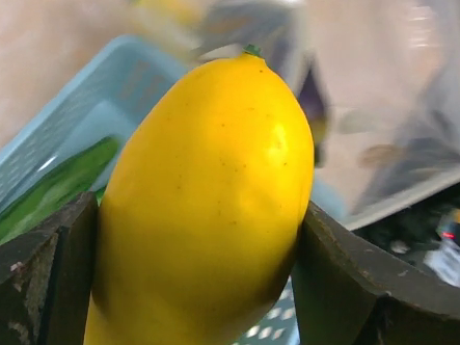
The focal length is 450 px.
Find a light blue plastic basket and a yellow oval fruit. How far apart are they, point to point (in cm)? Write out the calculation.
Light blue plastic basket: at (111, 95), depth ≈ 36.7 cm
Yellow oval fruit: at (210, 186), depth ≈ 11.0 cm
Offset in the image plane ≈ 8.8 cm
Depth offset = 36.7 - 11.0 = 25.7 cm
Total distance = √(offset in the image plane² + depth offset²) = √(8.8² + 25.7²) = 27.2 cm
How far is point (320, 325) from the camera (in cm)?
10.6
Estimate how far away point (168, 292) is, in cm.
11.6
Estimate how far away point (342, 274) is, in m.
0.090
